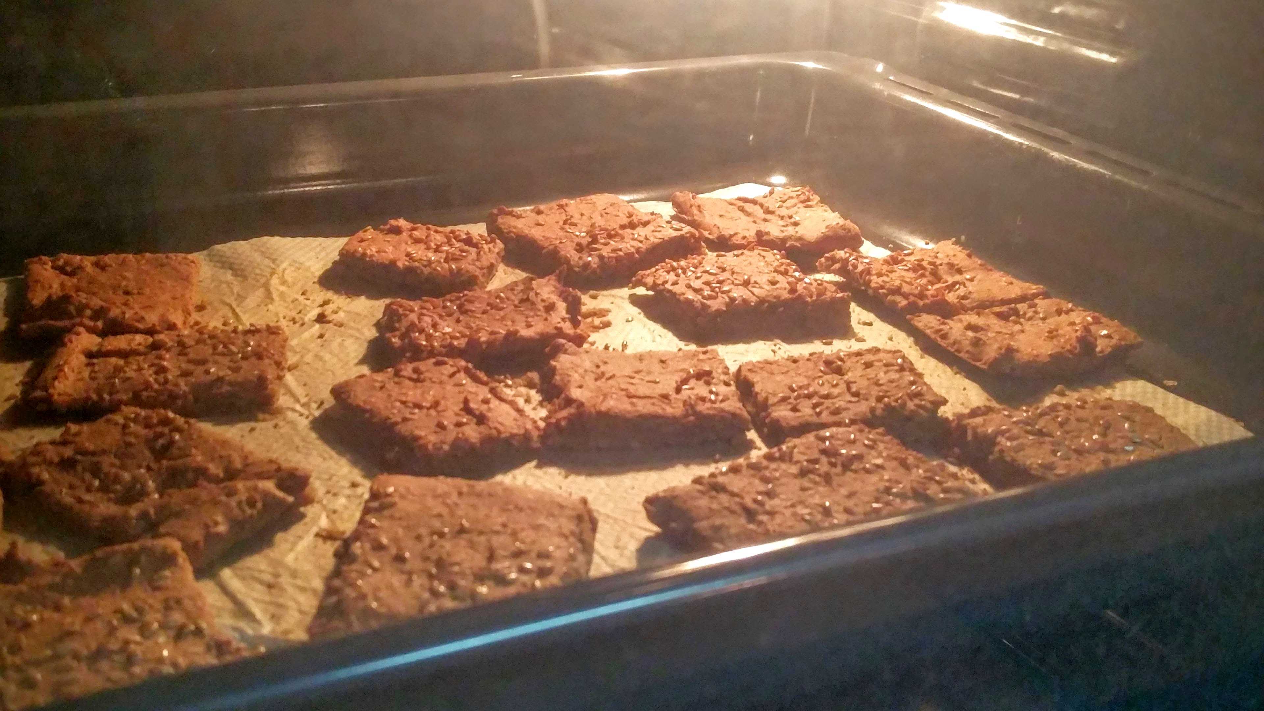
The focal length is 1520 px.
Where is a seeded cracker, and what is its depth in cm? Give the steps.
Position in the image: (806, 491)
Edges: (647, 514), (973, 473)
Apparent size = sqrt((973 - 647)**2 + (514 - 473)**2) = 329 px
Real size ~ 7.5 cm
Depth = focal length * real size / apparent size = 1520 * 7.5 / 329 = 34.7 cm
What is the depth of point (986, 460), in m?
0.368
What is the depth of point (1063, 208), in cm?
43.3
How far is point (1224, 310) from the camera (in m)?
0.398
